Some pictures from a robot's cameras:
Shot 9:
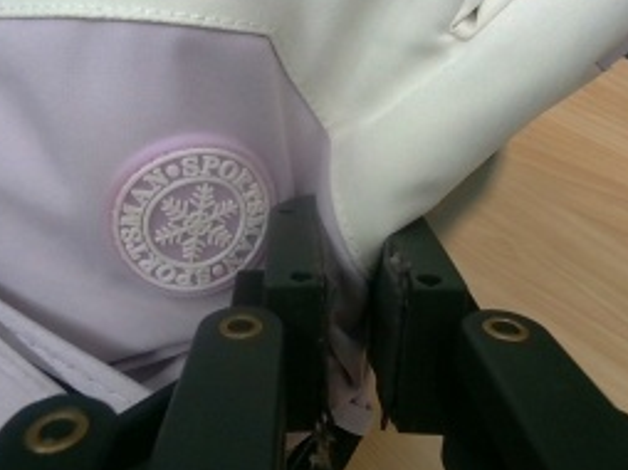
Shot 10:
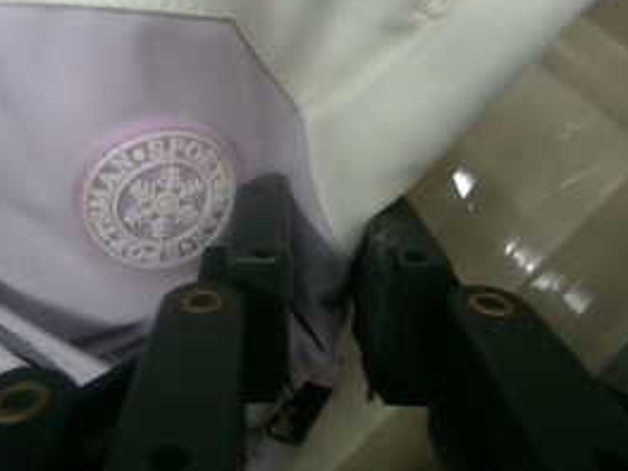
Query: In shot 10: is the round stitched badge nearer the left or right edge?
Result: left
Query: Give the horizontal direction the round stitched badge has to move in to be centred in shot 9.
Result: right
